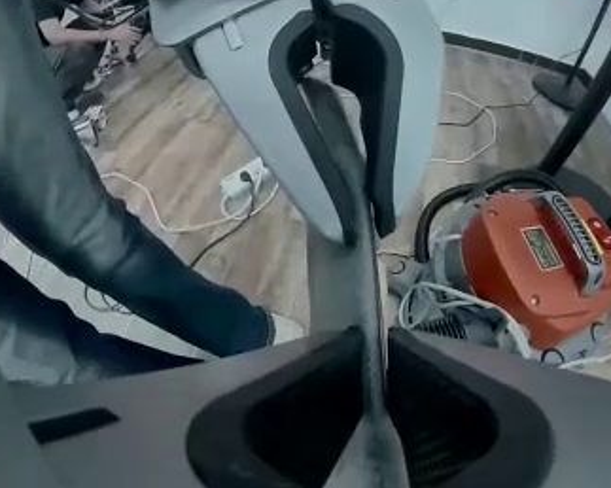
Operator: What distance is the strip at pixel (339,269) from the camera at? I need it in millimetres.
Robot: 125 mm
Operator: For this image, determine the depth of the red vacuum cleaner at pixel (534,258). I need it in millimetres.
Robot: 278 mm
Operator: Camera distance of the point at (352,303)? I need it in millimetres.
Robot: 126 mm
Operator: What is the depth value of the point at (256,322)? I need it in millimetres.
Robot: 643 mm
Operator: Checking: how far is the point at (453,33) from my camera right now? I need it in millimetres.
Robot: 1363 mm
Operator: Find the distance between the point at (581,250) and the camera. I need it in millimetres.
Robot: 235 mm
Operator: Can you measure the point at (352,303) to the red vacuum cleaner at pixel (534,258)? I need it in millimetres.
Robot: 294 mm
Operator: The point at (146,307) is it farther from camera than the point at (509,144)? True or false?
Robot: false
